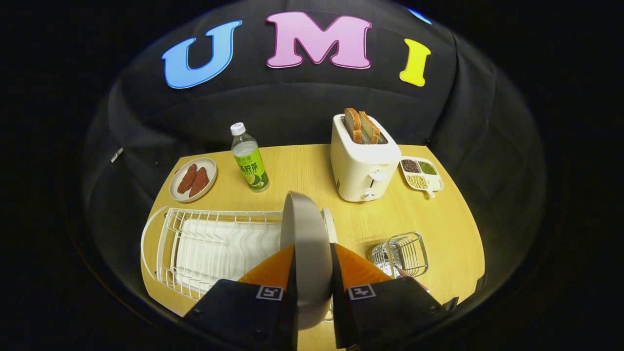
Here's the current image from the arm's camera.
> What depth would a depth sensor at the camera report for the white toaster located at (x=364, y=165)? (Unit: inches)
11.2
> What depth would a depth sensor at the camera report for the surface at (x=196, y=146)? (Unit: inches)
20.9
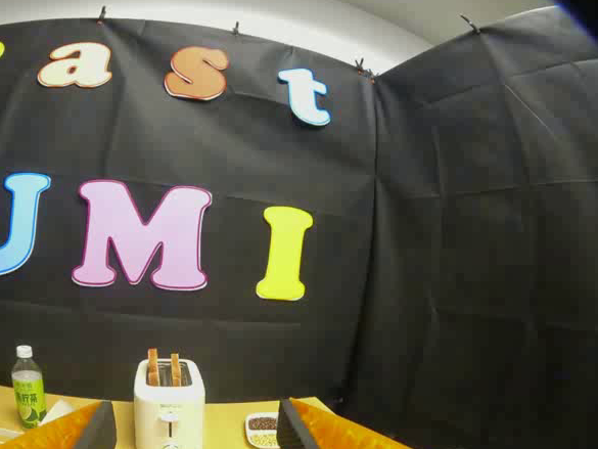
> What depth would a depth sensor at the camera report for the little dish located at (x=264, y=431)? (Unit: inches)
21.7
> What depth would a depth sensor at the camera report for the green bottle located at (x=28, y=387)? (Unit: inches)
13.9
